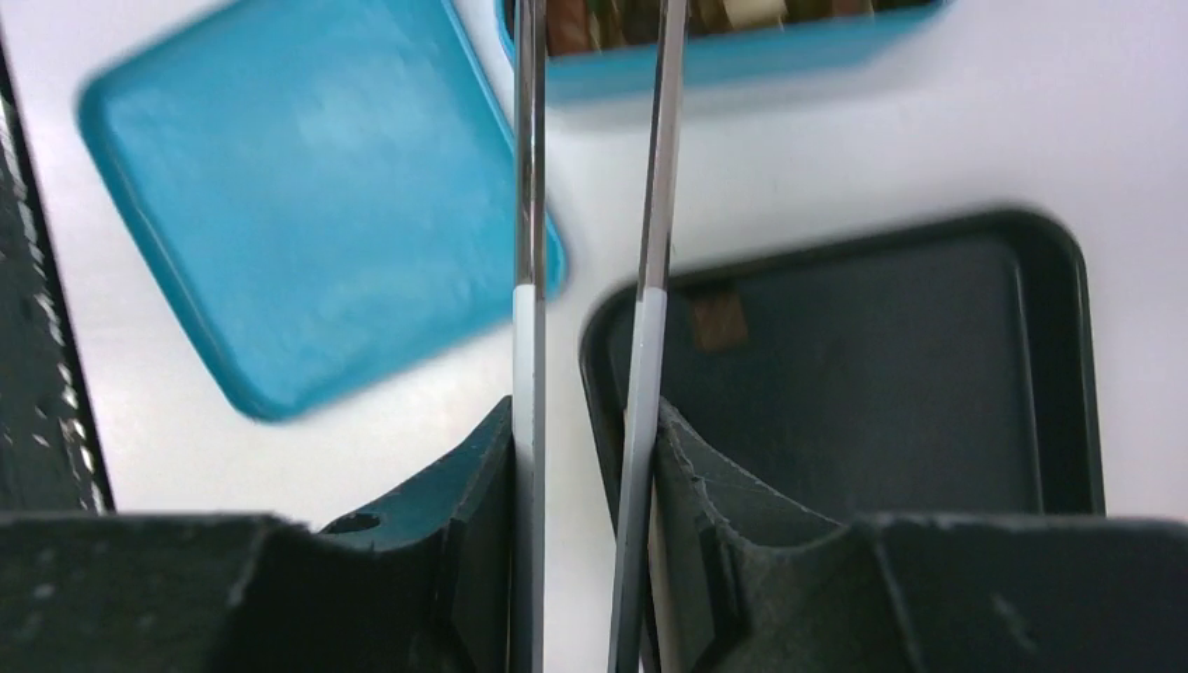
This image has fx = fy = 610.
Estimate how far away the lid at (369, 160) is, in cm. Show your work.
Real size ≈ 18.9 cm
Edges: (151, 267), (494, 100)
Size in the image = √((494 − 151)² + (267 − 100)²) = 381 px
Distance from the camera = focal length × real size / size in the image = 610 × 18.9 / 381 = 30.3 cm
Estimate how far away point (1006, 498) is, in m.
0.321
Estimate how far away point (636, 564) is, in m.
0.110
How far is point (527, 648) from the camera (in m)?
0.113
